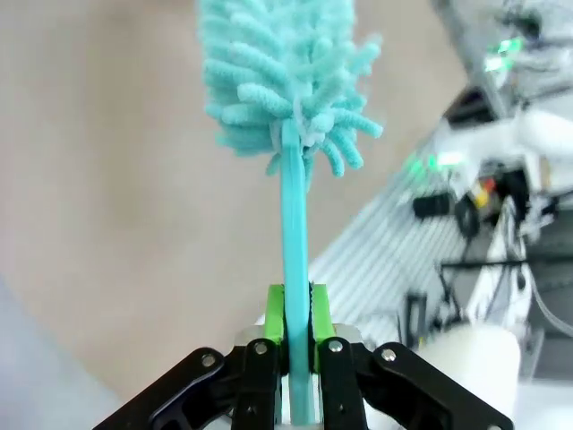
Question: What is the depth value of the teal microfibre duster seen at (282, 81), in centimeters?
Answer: 12.2

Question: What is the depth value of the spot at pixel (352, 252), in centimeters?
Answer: 69.0

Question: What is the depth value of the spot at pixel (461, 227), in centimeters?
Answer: 101.0

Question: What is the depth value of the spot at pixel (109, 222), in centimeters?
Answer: 29.9

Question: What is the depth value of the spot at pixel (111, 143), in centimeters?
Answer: 30.5

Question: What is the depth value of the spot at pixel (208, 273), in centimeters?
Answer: 35.7

